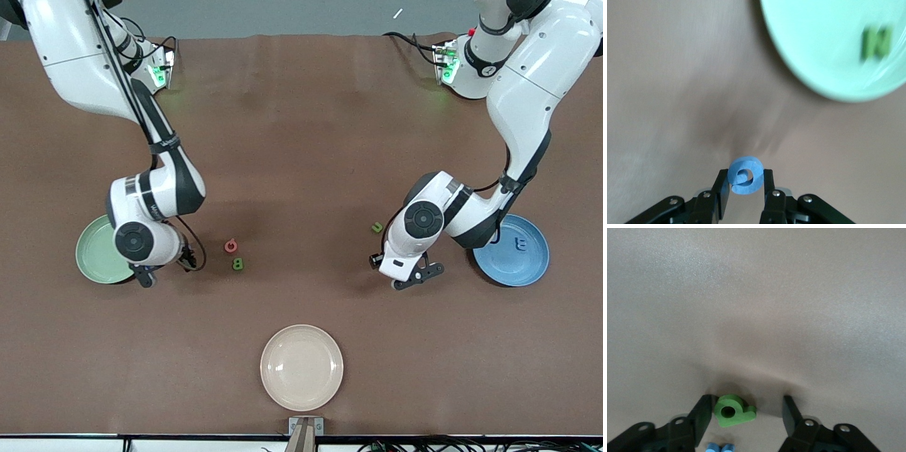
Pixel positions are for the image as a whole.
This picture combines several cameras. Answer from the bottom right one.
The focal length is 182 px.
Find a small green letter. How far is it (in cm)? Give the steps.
Location: (730, 411)
Edges: (730, 394), (738, 423)
Apparent span = sqrt((738 - 730)^2 + (423 - 394)^2) = 30 px
True span ≈ 2.5 cm
Distance = focal length * true span / apparent span = 182 * 2.5 / 30 = 15.2 cm
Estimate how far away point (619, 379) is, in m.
0.154
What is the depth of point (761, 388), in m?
0.148
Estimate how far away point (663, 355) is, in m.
0.147
